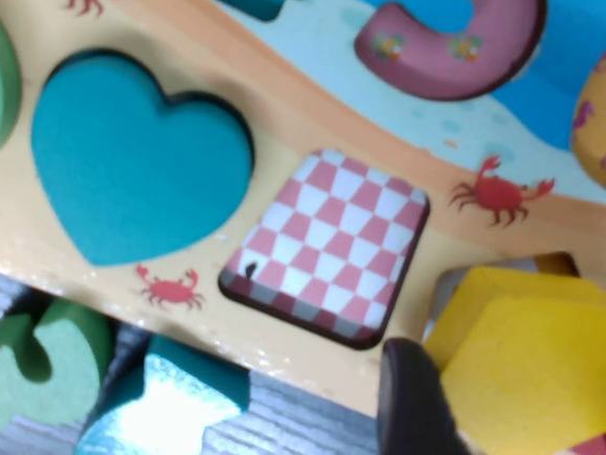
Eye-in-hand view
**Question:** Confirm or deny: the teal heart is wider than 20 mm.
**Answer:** yep

